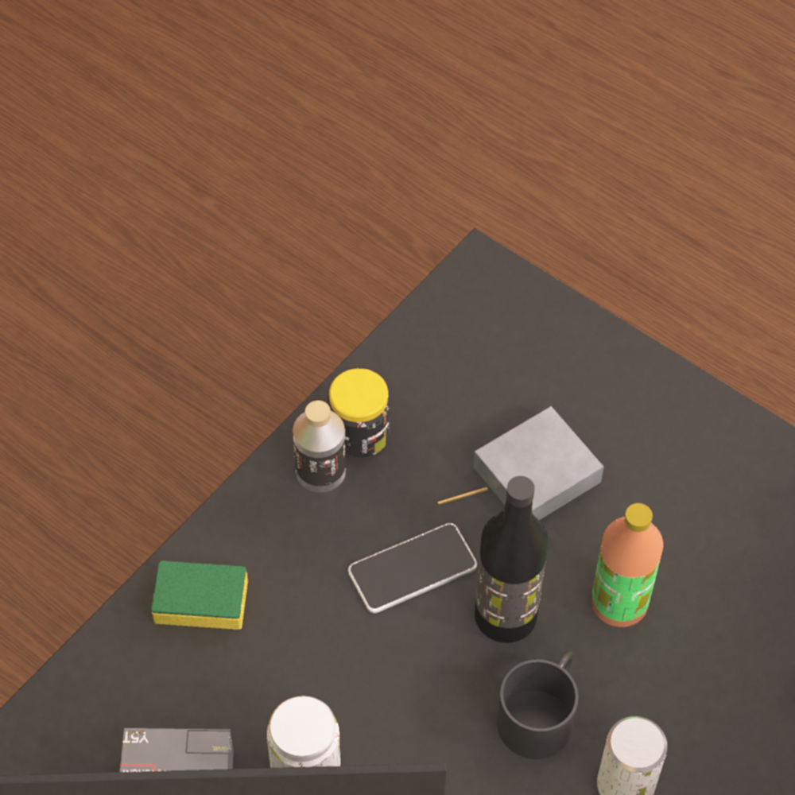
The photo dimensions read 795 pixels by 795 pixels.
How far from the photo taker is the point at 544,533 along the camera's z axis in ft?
7.129

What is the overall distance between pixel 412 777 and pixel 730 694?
0.644m

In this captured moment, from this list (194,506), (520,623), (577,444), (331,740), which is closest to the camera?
(331,740)

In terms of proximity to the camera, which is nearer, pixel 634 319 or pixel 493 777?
pixel 493 777

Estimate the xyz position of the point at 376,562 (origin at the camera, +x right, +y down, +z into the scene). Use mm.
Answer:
(-26, 202, 2364)

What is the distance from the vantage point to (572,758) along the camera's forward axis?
2235mm

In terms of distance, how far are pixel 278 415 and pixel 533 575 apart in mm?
1388

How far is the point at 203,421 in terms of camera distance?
3.506m

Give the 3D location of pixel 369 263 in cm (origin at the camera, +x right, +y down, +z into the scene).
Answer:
(-5.4, -25.7, 370.6)

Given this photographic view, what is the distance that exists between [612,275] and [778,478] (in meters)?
1.297

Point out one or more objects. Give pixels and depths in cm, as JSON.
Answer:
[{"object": "can", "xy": [632, 758], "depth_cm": 210.5}, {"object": "bottle", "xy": [626, 568], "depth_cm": 220.5}]

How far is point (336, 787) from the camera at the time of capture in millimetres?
1774

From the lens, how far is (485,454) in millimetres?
2414

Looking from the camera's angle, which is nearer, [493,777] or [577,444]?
[493,777]

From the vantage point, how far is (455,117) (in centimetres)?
391.2

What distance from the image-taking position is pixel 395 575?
235.4cm

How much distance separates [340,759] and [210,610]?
0.779 feet

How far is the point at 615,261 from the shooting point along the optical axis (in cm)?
371.4
